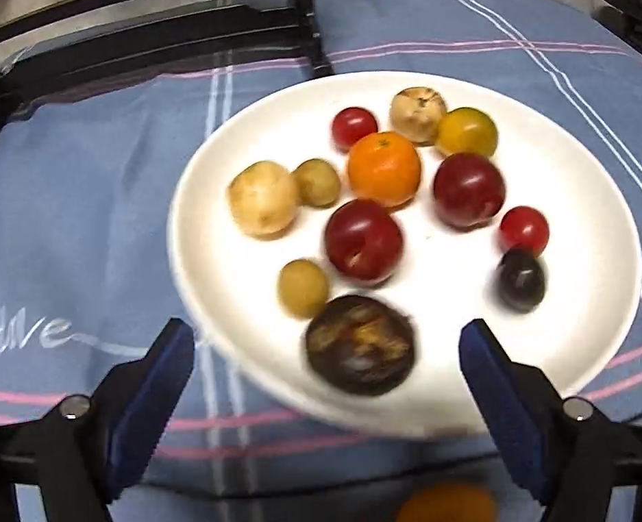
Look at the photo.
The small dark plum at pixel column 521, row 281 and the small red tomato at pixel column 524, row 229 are 3 cm apart.
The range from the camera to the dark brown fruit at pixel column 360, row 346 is 16 cm.
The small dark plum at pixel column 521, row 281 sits 18 cm from the camera.
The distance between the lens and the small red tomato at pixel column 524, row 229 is 20 cm.
